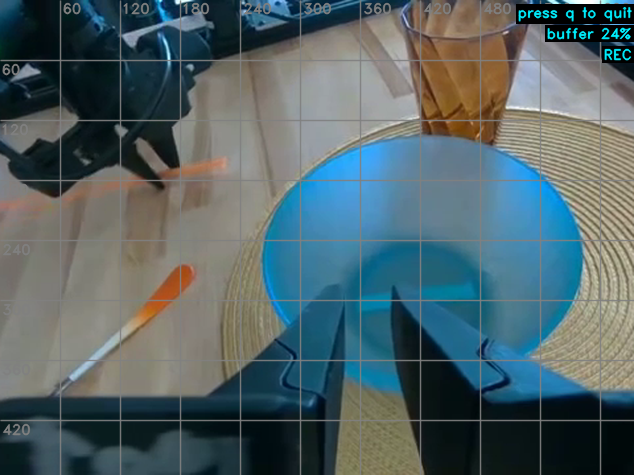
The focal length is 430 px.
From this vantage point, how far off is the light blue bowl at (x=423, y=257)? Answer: 308 mm.
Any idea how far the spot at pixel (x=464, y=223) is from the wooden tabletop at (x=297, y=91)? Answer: 275 mm.
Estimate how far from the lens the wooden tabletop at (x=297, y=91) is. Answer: 488 mm.
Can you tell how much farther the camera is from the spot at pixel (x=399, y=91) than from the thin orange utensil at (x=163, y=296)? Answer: 110 mm.
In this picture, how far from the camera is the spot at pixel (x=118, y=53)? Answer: 321 mm.
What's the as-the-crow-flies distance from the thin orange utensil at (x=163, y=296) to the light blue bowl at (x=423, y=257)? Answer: 200 mm.
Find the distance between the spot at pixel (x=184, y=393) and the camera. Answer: 281 mm.
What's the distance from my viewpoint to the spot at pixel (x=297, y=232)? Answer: 279 mm.
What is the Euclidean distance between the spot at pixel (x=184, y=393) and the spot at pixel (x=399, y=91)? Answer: 350 mm.
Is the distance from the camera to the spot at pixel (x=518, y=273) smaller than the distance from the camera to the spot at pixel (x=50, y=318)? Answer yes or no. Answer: Yes.
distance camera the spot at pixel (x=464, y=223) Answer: 300 mm.
